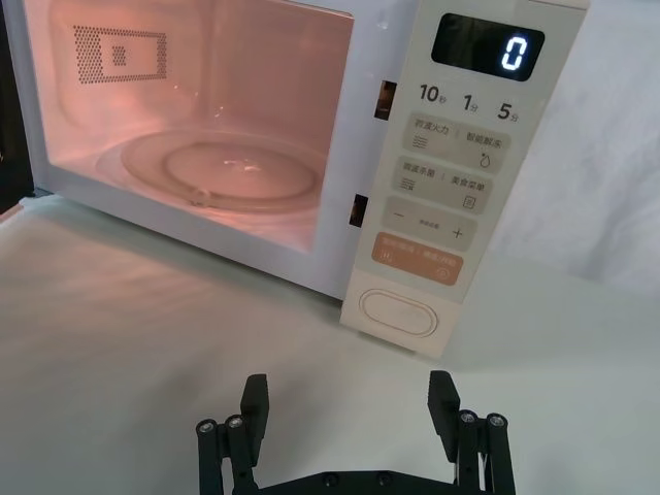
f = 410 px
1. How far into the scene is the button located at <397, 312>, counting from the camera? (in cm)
29.6 cm
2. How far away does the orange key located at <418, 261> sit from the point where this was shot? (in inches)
10.8 in
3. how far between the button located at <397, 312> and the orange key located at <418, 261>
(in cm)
4.5 cm
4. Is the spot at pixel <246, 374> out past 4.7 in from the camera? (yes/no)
Yes
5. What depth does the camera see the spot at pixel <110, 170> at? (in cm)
39.1 cm
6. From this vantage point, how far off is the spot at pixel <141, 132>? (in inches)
19.1 in
